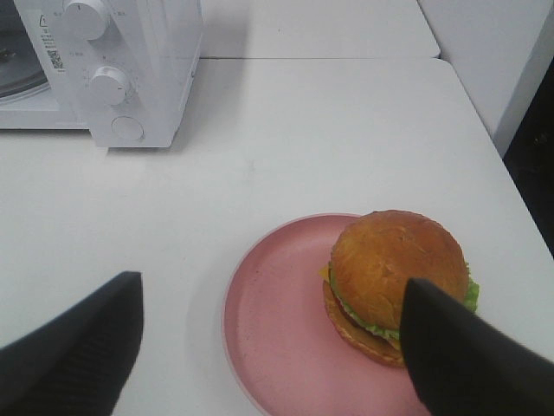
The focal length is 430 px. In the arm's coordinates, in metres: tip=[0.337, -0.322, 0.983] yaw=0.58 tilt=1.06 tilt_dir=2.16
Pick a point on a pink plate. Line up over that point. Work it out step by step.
Pink plate: pixel (278, 334)
Spot straight below the gripper: below the image
Gap right in the image ≈ 0.004 m
Gap up in the image ≈ 0.088 m
Image right, in the arm's axes = (cos(yaw), sin(yaw)) = (cos(0.58), sin(0.58)) = (0.836, 0.548)
Image up, in the arm's axes = (-sin(yaw), cos(yaw)) = (-0.548, 0.836)
Move = gap right × image right + gap up × image up = 0.004 × (0.836, 0.548) + 0.088 × (-0.548, 0.836) = (-0.045, 0.076) m
Goal = tip + move = (0.337, -0.322) + (-0.045, 0.076) = (0.292, -0.246) m
Length of the move = √((-0.045)² + 0.076²) = 0.088 m
Lined up before moving (within 0.02 m)? 0.088 ≥ 0.02, so no
